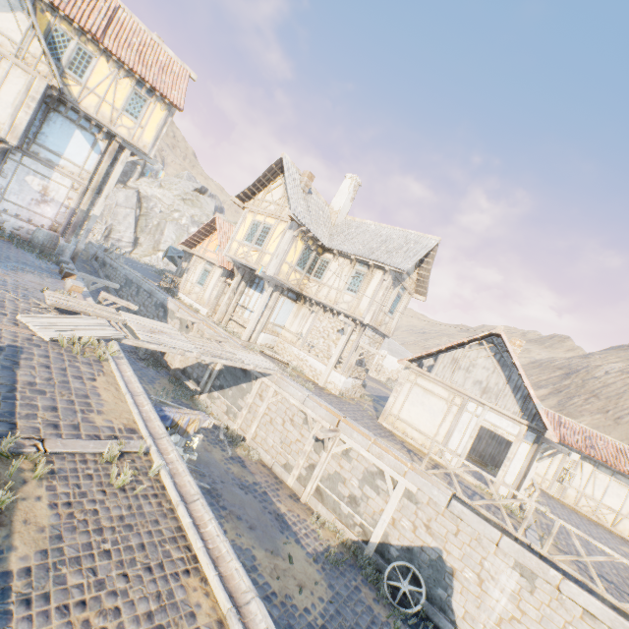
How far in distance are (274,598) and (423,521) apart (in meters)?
5.00

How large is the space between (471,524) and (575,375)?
71.3 m

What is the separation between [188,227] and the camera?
49969mm

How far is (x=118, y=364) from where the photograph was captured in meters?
7.50

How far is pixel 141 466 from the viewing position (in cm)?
467

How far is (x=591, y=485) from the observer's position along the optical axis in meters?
17.3

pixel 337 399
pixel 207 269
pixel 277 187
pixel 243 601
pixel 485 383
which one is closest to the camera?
pixel 243 601

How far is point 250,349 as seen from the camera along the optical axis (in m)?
16.9

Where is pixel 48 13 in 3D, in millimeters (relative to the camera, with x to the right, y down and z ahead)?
(-11194, -12684, 13242)

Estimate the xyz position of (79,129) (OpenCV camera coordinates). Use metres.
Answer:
(-11.53, -9.08, 15.41)

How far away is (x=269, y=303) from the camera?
17.7 metres

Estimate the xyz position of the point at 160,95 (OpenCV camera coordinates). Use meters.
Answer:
(-8.05, -11.45, 16.47)

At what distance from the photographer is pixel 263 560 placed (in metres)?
8.34

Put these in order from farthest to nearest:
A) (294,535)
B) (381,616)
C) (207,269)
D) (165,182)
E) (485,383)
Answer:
(165,182), (207,269), (485,383), (294,535), (381,616)

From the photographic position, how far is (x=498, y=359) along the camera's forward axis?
12969 mm

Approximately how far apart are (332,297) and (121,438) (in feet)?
44.3

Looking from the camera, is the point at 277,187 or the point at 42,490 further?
the point at 277,187

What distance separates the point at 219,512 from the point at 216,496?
65 cm

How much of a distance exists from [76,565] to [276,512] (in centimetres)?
863

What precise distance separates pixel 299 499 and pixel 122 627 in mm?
10083

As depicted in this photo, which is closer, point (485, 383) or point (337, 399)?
point (485, 383)

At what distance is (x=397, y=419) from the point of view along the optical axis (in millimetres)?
14469

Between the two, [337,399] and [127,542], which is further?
[337,399]
